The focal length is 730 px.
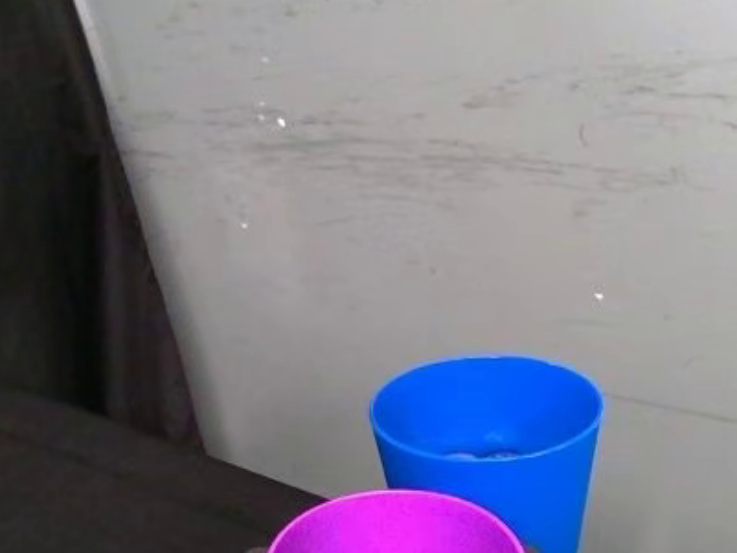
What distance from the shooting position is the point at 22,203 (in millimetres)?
798

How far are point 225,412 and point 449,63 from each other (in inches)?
23.29

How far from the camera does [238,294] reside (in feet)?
2.871

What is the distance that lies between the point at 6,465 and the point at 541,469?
0.486 meters

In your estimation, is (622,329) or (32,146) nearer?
(622,329)

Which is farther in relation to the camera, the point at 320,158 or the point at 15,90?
the point at 15,90

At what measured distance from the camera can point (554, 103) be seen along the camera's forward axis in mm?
558

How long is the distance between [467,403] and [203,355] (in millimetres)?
781

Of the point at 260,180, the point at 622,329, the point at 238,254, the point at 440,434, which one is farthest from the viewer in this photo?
the point at 238,254

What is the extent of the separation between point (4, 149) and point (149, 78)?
0.579 ft

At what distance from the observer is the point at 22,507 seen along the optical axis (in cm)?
47.5

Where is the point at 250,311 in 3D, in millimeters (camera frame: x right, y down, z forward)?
(-143, 43, 872)

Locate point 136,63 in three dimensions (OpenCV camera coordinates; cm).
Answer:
(-26.3, -24.1, 83.2)

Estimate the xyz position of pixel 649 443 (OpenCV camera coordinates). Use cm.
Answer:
(23.7, 14.2, 60.9)

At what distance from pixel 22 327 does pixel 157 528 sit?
46.4cm

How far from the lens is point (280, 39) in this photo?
694mm

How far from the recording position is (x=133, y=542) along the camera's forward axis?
16.88 inches

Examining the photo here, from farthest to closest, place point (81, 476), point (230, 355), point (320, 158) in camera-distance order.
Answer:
point (230, 355) > point (320, 158) > point (81, 476)

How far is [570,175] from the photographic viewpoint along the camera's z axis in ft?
1.864

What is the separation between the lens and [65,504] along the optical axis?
474 mm

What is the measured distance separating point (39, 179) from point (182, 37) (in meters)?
0.229

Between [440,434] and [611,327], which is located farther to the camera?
[611,327]

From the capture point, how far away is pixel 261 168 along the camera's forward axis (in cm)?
77.0
